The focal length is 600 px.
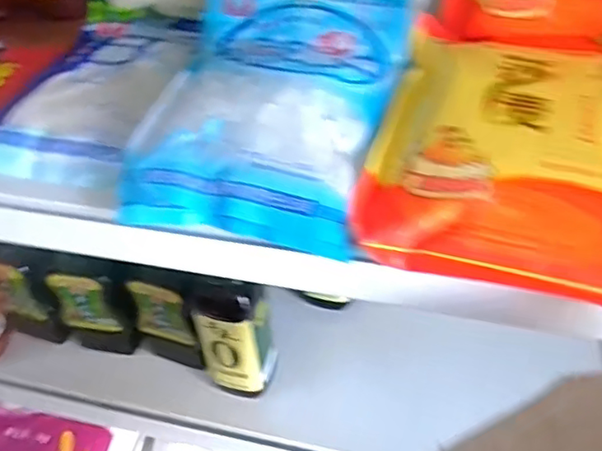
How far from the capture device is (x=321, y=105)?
1.345ft

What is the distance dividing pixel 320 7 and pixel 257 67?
0.078 meters

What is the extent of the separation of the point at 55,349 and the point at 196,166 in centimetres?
40.4

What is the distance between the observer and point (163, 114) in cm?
40.4

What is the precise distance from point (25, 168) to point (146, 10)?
22.5cm

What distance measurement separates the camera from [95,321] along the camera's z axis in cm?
64.5

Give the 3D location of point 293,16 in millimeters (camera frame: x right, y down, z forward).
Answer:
(-6, -159, 468)

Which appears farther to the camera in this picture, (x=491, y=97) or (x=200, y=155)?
(x=491, y=97)

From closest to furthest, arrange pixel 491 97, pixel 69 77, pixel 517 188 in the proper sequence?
pixel 517 188 → pixel 491 97 → pixel 69 77

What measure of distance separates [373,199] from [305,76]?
11.0 centimetres

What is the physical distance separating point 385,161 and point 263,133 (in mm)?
81

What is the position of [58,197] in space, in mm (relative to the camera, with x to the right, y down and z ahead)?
(-173, -20, 423)

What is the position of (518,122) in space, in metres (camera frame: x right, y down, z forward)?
(0.138, -0.065, 0.394)

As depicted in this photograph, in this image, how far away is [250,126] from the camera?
1.252 feet

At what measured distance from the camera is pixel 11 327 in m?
0.699

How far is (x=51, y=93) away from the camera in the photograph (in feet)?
1.544

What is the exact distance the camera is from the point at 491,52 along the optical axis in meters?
0.458

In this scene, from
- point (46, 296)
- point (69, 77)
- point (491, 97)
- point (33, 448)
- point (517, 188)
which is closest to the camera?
point (517, 188)

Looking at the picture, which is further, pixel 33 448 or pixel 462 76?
pixel 33 448

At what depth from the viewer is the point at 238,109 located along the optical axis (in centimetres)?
39.3

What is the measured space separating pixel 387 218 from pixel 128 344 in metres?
0.408

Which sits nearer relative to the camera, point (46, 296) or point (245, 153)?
point (245, 153)

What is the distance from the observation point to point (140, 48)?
1.703 feet
